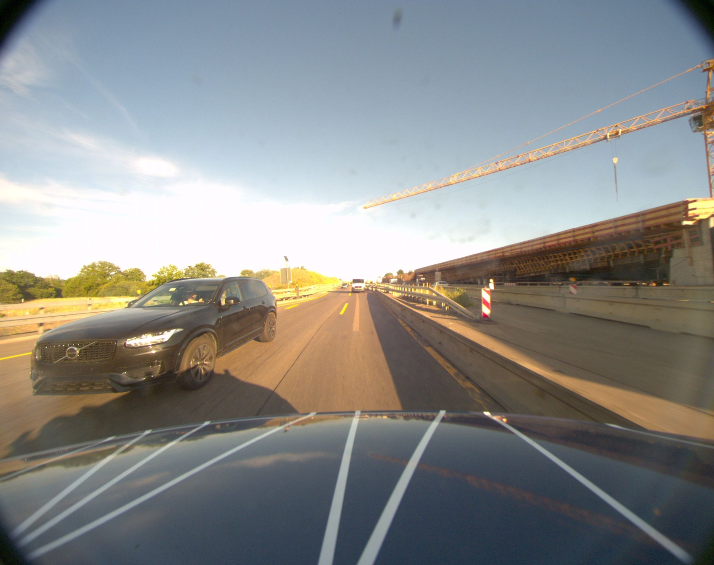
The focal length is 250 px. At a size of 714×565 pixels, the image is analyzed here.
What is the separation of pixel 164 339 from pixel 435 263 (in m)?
63.0

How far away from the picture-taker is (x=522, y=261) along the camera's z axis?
33502mm

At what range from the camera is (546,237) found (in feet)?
88.0

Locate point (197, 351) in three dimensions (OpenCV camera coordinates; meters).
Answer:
(-2.40, 0.98, 3.74)

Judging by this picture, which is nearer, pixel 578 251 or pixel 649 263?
pixel 649 263

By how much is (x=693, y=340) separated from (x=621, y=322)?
2016mm

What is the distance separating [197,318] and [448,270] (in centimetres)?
5910

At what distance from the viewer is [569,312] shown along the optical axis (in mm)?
10404

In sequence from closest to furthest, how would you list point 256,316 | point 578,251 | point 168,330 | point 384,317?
1. point 168,330
2. point 256,316
3. point 384,317
4. point 578,251

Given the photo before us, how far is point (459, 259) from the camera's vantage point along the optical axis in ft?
158

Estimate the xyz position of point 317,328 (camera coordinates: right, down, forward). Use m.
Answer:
(-1.54, 1.60, 9.38)

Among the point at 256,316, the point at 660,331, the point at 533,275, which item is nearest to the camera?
the point at 256,316

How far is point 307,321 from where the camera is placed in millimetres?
11129

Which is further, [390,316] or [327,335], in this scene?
[390,316]

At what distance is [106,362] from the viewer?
3.14 m

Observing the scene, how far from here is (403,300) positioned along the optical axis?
72.6ft

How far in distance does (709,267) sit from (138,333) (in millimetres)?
27224

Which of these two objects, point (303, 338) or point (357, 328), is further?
point (357, 328)

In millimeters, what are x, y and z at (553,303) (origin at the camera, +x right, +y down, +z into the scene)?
(8855, 829, 11379)

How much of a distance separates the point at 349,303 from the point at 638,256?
79.1 ft

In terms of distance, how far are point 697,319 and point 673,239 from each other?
1923 cm

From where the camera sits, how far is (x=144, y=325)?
3751mm

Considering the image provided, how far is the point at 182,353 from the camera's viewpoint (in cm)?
346
